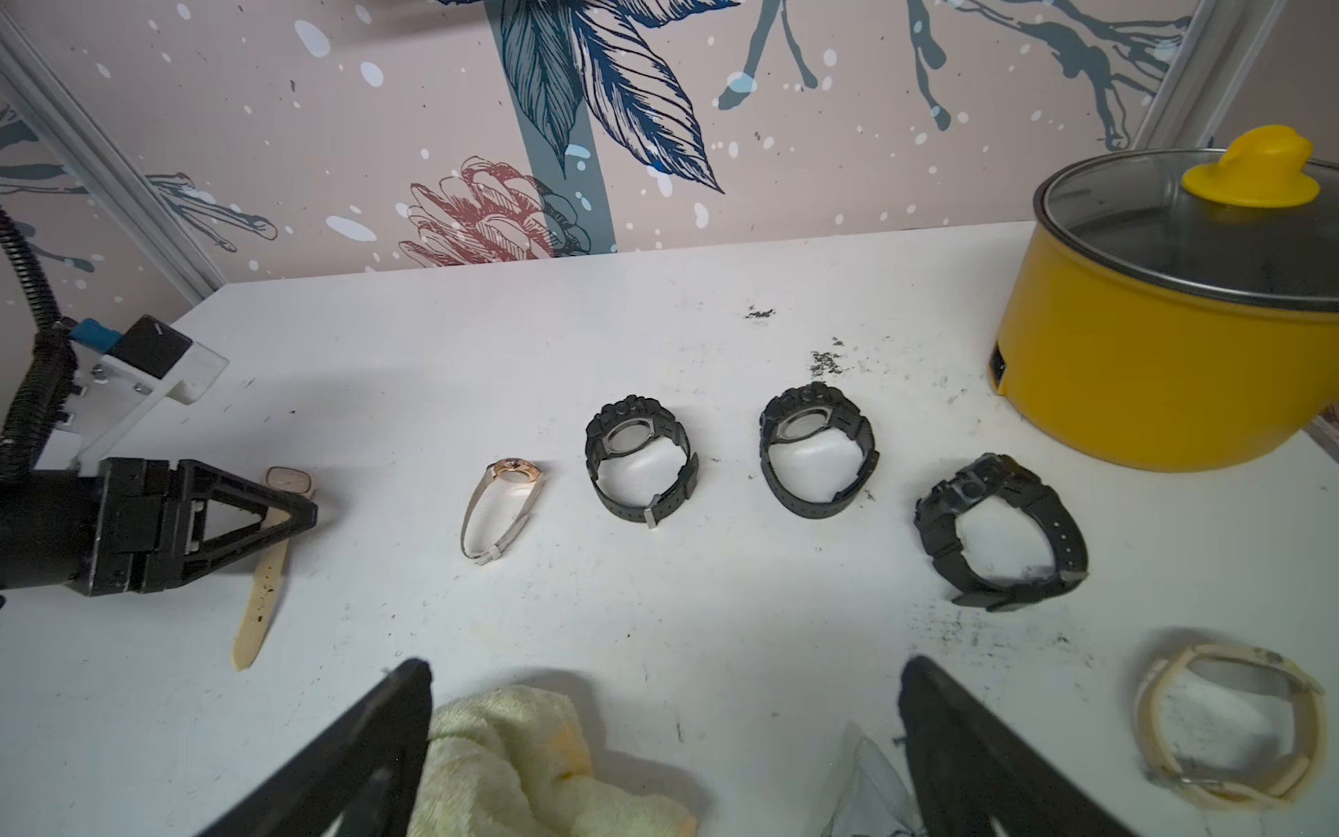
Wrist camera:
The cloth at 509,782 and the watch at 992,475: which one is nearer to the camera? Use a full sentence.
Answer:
Of the cloth at 509,782 and the watch at 992,475, the one in front from the camera's view is the cloth.
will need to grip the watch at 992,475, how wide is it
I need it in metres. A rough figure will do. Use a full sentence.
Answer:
The watch at 992,475 measures 0.08 metres across.
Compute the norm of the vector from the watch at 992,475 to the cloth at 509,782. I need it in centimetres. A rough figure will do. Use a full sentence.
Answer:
The segment joining the watch at 992,475 and the cloth at 509,782 has a length of 26 centimetres.
